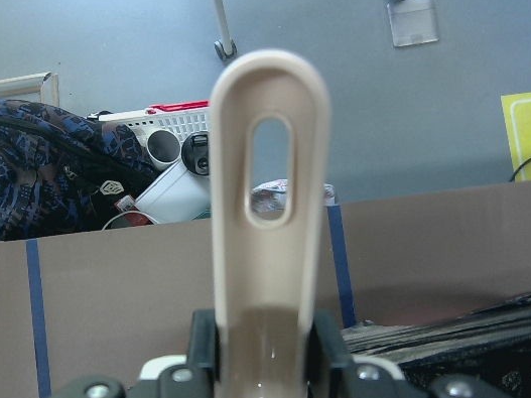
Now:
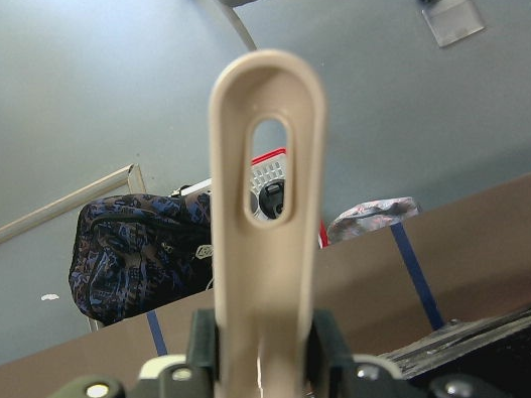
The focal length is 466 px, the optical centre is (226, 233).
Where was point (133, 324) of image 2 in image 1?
[6, 251]
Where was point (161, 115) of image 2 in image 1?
[96, 27]
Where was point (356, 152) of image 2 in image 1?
hidden
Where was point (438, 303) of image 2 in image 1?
[355, 300]
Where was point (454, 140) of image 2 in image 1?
[382, 141]
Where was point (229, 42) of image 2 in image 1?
out of view
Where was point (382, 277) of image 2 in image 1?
hidden
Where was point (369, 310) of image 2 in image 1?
hidden
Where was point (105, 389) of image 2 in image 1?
on the gripper
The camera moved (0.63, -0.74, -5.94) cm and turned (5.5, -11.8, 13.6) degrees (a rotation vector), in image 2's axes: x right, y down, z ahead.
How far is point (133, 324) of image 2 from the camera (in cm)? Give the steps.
Match in image 1: (6, 251)
Lens distortion: small
Without the rotation = (6, 251) rotated by (-5.5, 11.8, -13.6) degrees = (126, 331)
Disparity in x = 126 − 133 = -7 px, too small to triangulate
Estimated depth ≈ 43.8 cm
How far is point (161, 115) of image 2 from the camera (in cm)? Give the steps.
Match in image 1: (96, 27)
Lens distortion: small
Without the rotation = (96, 27) rotated by (-5.5, 11.8, -13.6) degrees = (161, 108)
Disparity in y = 108 − 115 = -7 px, too small to triangulate
Estimated depth ≈ 151.8 cm
